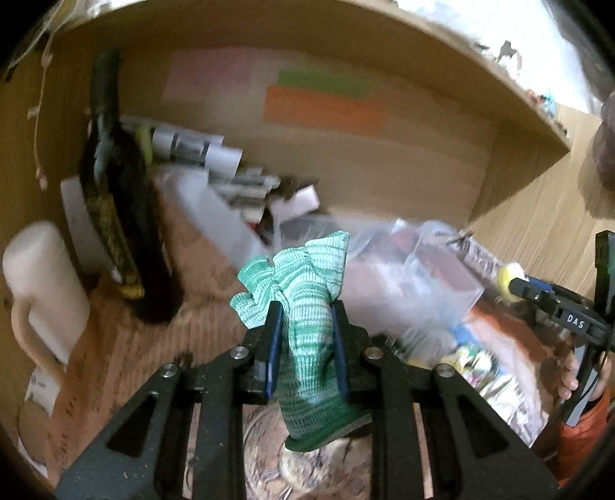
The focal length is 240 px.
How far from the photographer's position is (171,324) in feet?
0.755

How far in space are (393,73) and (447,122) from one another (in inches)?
6.29

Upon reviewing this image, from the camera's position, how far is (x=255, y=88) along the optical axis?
30.7cm

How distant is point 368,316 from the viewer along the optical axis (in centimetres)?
28.9

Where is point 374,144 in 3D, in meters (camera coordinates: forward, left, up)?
(0.391, -0.123, 0.191)

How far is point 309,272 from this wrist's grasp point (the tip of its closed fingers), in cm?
2.2

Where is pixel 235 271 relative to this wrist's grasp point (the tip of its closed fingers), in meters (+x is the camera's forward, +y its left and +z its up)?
(0.120, 0.078, 0.011)

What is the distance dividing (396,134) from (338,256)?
35.7cm

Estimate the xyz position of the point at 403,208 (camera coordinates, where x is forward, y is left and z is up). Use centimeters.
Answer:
(47.6, -20.7, 8.8)

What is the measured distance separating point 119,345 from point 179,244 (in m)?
0.145

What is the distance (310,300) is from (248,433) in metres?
0.141

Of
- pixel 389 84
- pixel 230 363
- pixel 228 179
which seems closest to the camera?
pixel 230 363

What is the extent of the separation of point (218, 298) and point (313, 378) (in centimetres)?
20.9

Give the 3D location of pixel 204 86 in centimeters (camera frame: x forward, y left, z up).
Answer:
(28.6, 16.5, 26.0)

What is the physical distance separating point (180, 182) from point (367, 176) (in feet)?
1.073

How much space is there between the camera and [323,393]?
0.087 m

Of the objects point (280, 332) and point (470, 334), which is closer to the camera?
point (280, 332)

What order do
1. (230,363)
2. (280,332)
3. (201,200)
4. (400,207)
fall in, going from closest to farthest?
1. (230,363)
2. (280,332)
3. (201,200)
4. (400,207)

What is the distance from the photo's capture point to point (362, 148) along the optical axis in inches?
15.41

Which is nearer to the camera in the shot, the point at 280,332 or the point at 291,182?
the point at 280,332

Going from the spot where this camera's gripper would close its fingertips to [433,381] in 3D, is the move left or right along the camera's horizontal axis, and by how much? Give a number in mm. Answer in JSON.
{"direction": "right", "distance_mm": 43}

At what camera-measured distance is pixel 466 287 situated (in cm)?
27.0

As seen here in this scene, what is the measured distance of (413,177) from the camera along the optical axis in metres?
0.438

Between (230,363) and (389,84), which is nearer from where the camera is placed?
(230,363)

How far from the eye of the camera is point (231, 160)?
0.249 metres

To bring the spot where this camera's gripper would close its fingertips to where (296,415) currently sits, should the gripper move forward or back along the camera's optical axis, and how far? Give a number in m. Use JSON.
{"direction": "back", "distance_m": 0.047}

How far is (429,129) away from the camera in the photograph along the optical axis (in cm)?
38.0
